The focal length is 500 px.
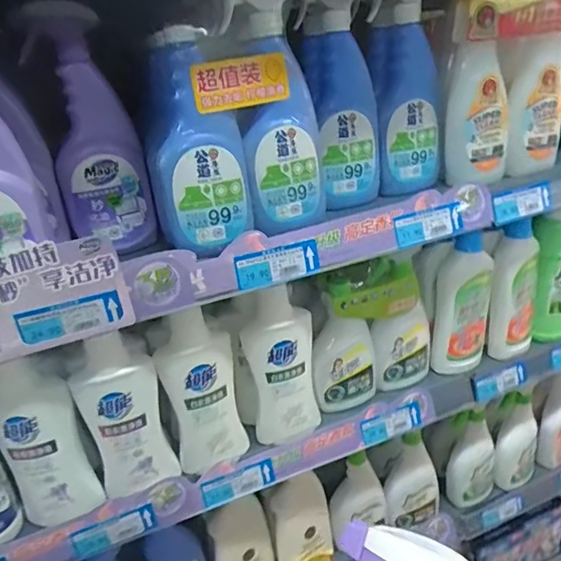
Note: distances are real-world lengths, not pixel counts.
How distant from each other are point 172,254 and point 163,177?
0.267 ft

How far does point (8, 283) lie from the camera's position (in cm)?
47.4

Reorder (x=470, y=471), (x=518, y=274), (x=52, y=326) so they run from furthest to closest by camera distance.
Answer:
(x=470, y=471) → (x=518, y=274) → (x=52, y=326)

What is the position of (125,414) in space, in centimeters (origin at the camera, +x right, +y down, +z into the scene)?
(-18.3, 15.8, 58.7)

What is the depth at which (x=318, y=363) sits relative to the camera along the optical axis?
2.369 ft

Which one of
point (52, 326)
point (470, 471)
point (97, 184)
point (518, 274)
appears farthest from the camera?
point (470, 471)

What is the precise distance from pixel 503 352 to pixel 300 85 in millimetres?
550

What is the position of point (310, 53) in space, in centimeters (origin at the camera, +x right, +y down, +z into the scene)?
(3.9, -28.9, 63.2)

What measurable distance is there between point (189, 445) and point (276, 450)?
0.120m

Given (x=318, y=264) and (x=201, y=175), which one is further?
(x=318, y=264)

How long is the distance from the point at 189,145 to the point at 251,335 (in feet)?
0.834

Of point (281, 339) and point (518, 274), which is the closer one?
point (281, 339)

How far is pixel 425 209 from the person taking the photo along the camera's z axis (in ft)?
2.031

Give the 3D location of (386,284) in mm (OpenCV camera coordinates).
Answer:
(152, 5, 710)

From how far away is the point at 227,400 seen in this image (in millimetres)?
639

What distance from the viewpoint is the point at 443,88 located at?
0.667 meters

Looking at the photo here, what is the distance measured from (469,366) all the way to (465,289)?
144 millimetres

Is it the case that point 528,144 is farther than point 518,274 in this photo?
No

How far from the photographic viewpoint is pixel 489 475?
95.7cm

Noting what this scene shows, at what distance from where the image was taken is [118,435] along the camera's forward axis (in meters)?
0.593

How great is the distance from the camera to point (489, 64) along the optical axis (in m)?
0.631

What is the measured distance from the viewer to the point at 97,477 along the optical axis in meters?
0.613

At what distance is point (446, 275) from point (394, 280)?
9.5 cm
